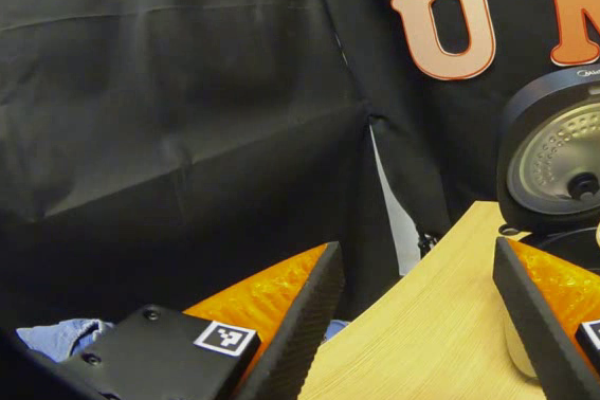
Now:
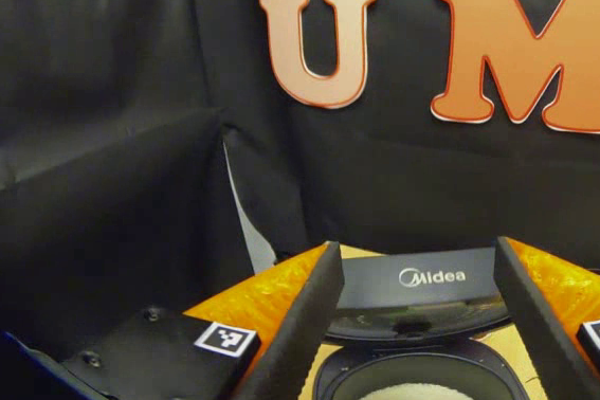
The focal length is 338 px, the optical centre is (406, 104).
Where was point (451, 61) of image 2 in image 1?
[559, 19]
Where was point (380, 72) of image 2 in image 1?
[505, 38]
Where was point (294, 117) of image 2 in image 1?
[434, 95]
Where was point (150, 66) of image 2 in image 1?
[305, 65]
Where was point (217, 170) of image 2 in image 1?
[367, 155]
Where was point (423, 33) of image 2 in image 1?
[532, 1]
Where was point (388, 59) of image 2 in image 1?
[510, 27]
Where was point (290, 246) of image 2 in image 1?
[436, 225]
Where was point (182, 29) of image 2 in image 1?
[325, 36]
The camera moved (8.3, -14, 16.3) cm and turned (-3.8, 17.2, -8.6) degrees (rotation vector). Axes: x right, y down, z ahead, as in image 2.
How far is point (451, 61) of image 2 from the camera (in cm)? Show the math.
In image 1: (559, 19)
Lens distortion: too large to triangulate
Depth ≈ 57.9 cm
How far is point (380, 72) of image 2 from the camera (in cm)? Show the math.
In image 1: (505, 38)
Lens distortion: too large to triangulate
Depth ≈ 64.1 cm
